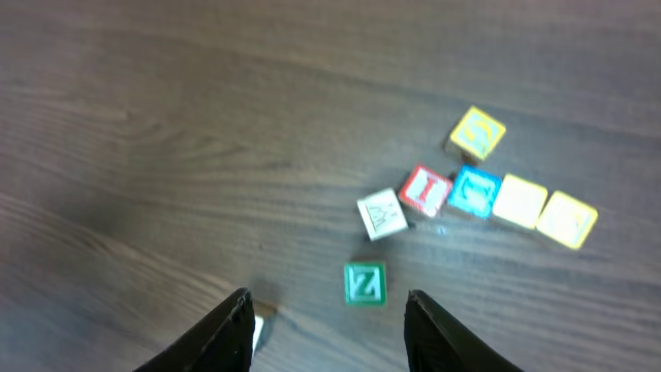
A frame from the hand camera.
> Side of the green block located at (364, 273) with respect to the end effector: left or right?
right
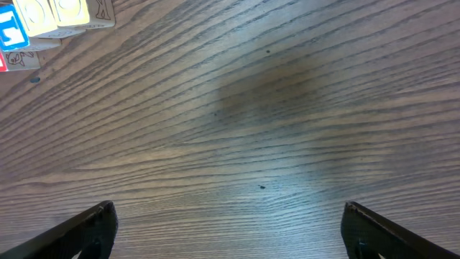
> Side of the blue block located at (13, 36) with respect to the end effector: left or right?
left
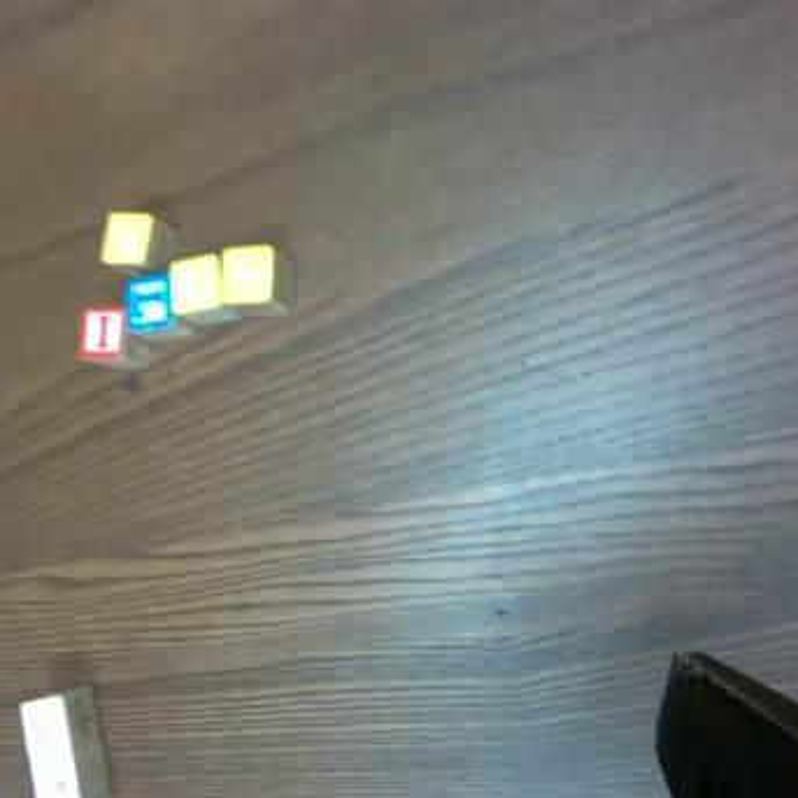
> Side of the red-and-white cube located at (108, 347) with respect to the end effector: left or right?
left
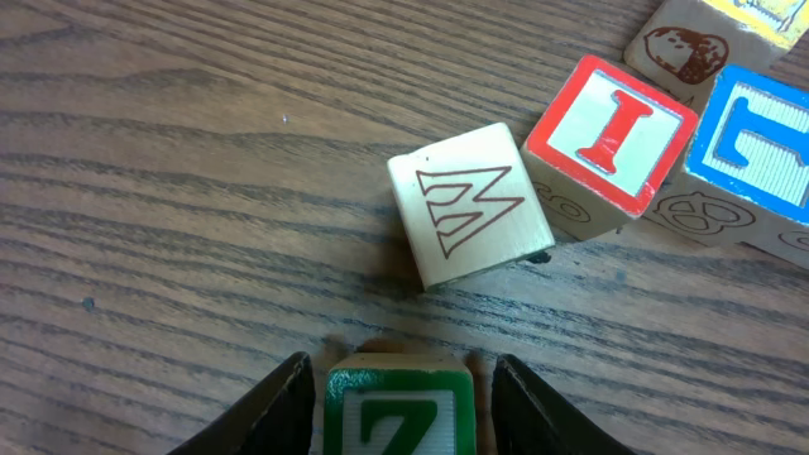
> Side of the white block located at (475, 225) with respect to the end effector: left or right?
right
